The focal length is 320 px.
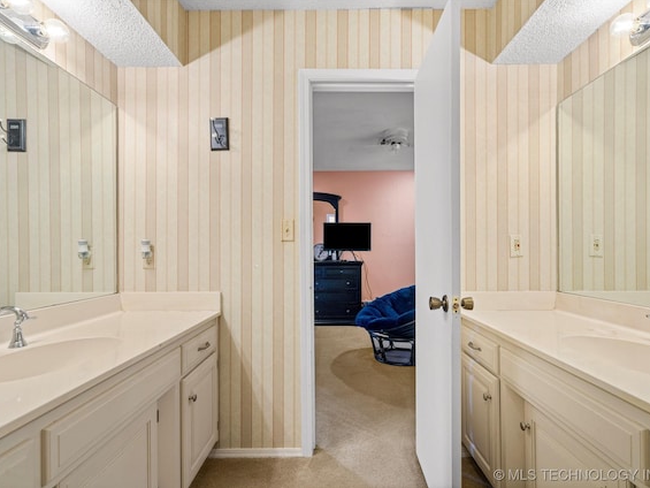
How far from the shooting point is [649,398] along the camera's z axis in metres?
0.72

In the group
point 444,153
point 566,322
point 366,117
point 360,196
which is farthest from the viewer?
point 360,196

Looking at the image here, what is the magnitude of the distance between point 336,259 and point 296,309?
138 inches

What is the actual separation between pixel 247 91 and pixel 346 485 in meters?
2.10

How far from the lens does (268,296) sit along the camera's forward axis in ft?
5.93

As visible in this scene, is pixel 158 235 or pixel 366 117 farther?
pixel 366 117

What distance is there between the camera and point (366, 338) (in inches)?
154

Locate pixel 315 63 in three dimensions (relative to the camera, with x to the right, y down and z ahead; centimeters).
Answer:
(-5, -101, 179)

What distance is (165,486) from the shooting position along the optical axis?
138 centimetres

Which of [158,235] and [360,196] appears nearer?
[158,235]

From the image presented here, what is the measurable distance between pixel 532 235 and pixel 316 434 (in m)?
1.73

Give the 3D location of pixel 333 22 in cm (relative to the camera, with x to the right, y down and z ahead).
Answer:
(5, -123, 178)

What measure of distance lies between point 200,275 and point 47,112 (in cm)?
98

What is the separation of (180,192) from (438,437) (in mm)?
1748

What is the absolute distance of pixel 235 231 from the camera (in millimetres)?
1815

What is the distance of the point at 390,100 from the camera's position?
2.89m

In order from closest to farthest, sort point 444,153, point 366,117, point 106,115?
point 444,153, point 106,115, point 366,117

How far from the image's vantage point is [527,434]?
1.24 m

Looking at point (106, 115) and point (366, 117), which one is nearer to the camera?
point (106, 115)

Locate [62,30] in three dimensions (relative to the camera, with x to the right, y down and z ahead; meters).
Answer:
(-1.15, -0.94, 1.45)

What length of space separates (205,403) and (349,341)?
2424 millimetres

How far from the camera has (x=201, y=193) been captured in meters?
1.82

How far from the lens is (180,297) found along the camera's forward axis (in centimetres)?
181
